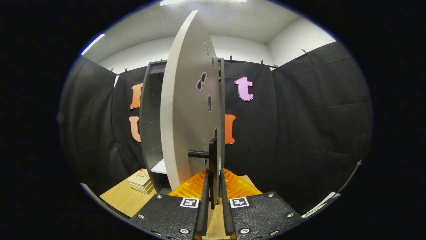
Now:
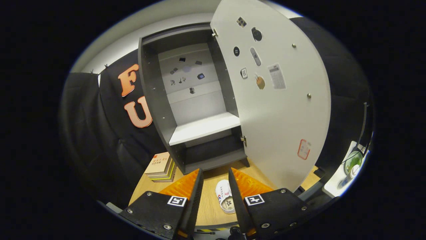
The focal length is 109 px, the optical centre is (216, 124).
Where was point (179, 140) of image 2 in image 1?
[159, 171]
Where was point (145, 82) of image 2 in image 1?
[143, 116]
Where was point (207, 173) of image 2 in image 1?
hidden
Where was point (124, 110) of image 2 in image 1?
[128, 121]
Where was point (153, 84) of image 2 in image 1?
[152, 116]
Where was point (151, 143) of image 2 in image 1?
[142, 157]
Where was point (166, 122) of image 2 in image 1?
[154, 150]
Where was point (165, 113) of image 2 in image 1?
[156, 142]
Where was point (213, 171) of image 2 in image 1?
hidden
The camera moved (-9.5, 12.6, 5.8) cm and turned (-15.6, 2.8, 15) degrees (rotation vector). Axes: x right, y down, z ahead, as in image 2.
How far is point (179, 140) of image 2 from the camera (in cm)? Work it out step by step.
Match in image 1: (159, 171)
Lens distortion: too large to triangulate
Estimated depth: about 43.8 cm
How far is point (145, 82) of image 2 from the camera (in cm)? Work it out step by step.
Match in image 1: (143, 116)
Lens distortion: too large to triangulate
Estimated depth: about 33.5 cm
